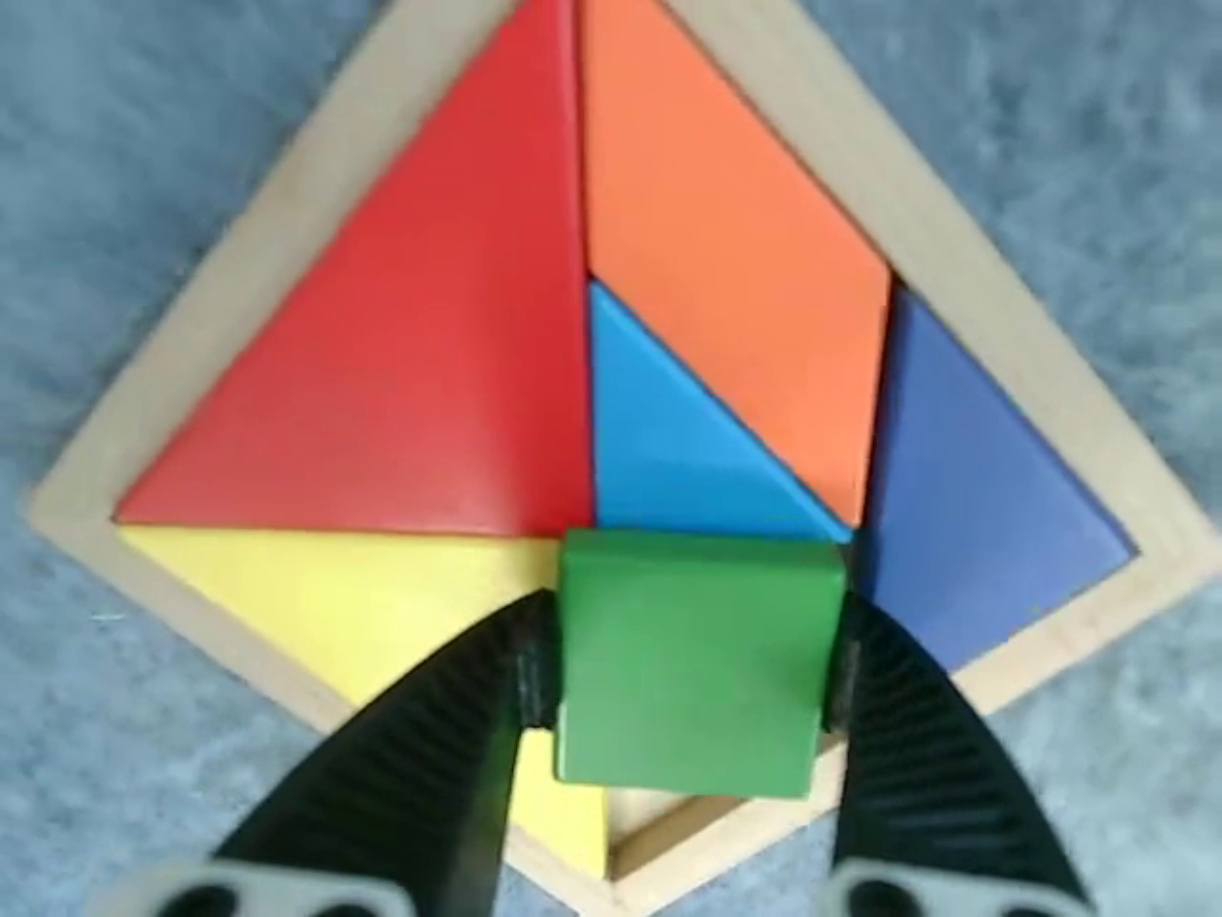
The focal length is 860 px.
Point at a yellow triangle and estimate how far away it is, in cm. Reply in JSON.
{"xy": [365, 612], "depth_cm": 12.8}
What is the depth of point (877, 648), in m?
0.106
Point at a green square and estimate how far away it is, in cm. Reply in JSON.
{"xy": [699, 660], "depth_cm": 11.3}
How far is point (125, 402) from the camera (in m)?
0.116
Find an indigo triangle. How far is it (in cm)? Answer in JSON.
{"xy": [974, 499], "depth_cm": 11.4}
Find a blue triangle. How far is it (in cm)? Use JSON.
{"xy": [667, 449], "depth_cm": 11.2}
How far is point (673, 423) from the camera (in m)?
0.111
